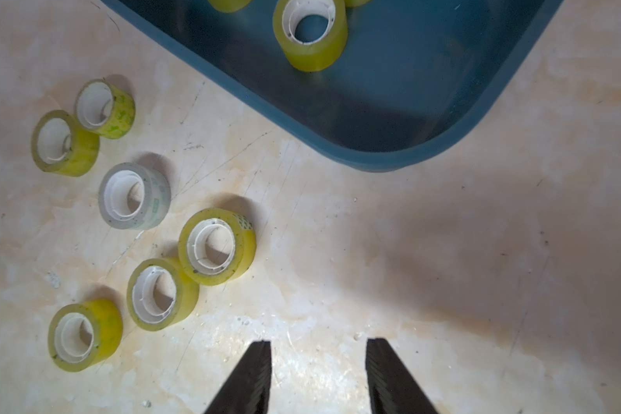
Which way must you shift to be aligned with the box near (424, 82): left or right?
right

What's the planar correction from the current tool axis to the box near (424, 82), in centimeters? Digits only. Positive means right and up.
7.2, 8.3

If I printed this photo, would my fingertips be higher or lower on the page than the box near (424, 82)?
lower

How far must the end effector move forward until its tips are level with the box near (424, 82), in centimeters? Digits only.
12.8

